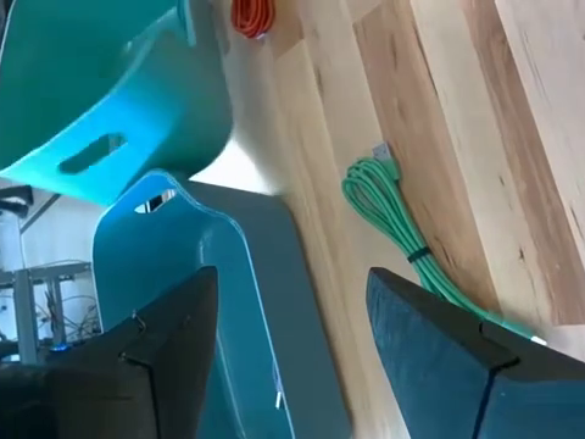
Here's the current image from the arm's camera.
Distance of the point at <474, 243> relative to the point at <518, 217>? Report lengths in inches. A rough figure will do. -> 1
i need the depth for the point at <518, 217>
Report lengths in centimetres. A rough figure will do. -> 23
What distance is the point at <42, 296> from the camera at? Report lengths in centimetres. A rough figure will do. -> 275
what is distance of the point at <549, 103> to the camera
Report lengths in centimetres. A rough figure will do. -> 22
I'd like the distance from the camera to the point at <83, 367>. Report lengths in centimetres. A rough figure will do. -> 6
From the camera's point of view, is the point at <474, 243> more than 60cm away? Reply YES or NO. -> NO
